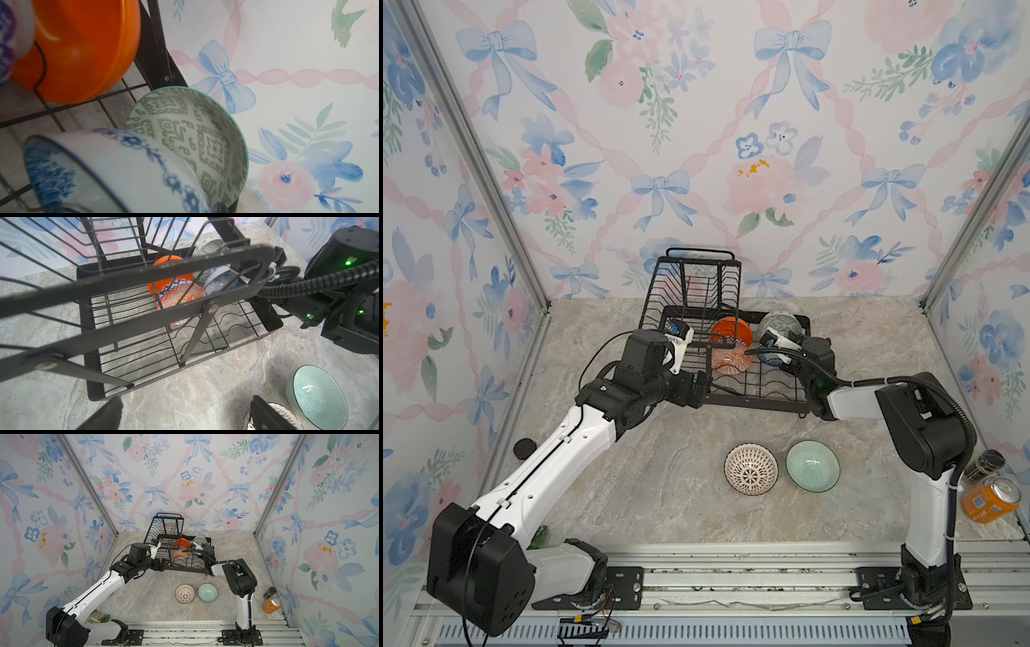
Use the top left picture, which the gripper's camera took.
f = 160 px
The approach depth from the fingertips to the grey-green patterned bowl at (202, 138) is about 86mm.
